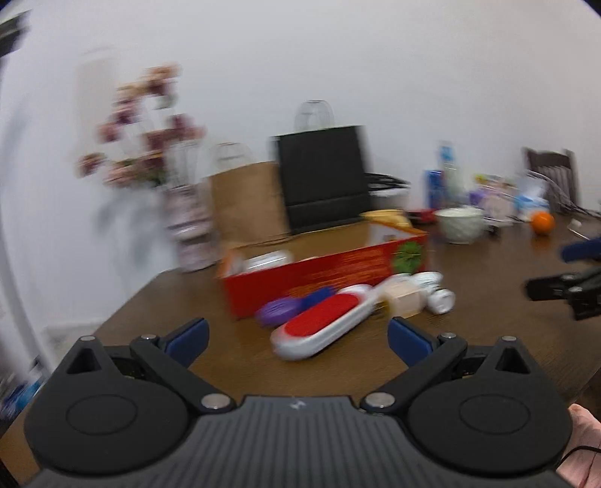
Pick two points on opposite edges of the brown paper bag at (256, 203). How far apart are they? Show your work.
Actual size ~ 21.1 cm
Edges: (213, 212), (282, 199)
Size in the image = sqrt((282 - 213)**2 + (212 - 199)**2) = 70 px
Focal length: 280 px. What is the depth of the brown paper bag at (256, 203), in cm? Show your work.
Depth = focal length * actual size / size in the image = 280 * 21.1 / 70 = 84.4 cm
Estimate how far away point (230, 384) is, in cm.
25.9
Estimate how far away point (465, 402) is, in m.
0.052
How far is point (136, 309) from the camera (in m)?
0.519
